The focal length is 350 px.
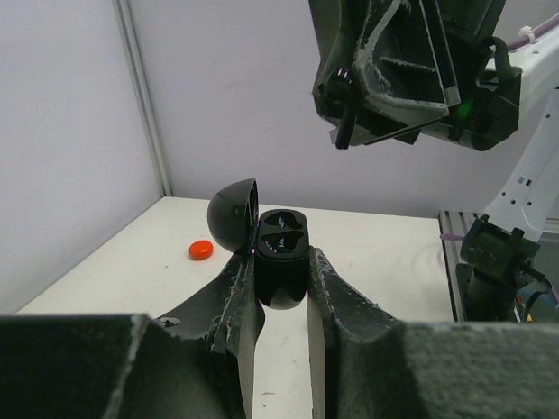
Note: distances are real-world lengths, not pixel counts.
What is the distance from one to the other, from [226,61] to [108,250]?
0.487m

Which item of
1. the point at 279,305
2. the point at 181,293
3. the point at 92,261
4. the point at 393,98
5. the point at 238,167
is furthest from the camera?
the point at 238,167

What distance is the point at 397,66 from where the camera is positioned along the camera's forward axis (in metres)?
0.172

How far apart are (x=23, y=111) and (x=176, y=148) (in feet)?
1.225

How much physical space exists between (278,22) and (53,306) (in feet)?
2.250

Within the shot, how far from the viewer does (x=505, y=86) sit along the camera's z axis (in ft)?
0.974

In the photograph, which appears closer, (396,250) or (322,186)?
(396,250)

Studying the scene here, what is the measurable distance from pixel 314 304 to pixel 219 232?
47 mm

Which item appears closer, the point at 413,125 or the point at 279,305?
the point at 279,305

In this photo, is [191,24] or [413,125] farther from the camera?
[191,24]

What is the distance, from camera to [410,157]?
0.773 metres

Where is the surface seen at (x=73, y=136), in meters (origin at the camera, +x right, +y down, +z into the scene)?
(-0.411, -0.146, 0.706)

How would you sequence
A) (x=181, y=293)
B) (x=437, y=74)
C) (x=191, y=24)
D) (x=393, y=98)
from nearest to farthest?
(x=393, y=98) → (x=437, y=74) → (x=181, y=293) → (x=191, y=24)

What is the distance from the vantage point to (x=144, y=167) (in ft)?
3.018

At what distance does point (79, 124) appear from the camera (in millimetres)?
718

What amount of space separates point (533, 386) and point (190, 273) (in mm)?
671

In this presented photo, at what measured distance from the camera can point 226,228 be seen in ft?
0.410

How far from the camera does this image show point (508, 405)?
28 millimetres

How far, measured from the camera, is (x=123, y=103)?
831 millimetres

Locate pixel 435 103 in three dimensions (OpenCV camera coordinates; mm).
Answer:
(80, -55, 181)

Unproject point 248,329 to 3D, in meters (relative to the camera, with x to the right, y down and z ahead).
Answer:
(-0.008, 0.032, 0.093)

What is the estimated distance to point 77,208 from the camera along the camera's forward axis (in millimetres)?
730

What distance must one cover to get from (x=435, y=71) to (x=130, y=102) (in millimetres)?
819
